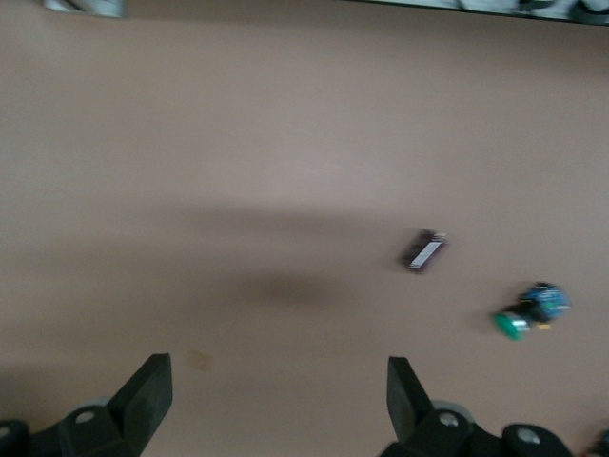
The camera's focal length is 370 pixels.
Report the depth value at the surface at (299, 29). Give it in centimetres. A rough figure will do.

Somewhere near 43 centimetres.

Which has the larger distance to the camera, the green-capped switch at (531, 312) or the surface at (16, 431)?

The green-capped switch at (531, 312) is farther.

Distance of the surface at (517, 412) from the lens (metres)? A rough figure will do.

0.48 metres, roughly.

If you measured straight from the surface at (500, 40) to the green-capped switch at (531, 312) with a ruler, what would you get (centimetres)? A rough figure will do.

Close to 33 centimetres.

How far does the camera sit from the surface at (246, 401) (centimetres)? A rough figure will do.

That's 48 centimetres.

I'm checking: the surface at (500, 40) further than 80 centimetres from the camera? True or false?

False.

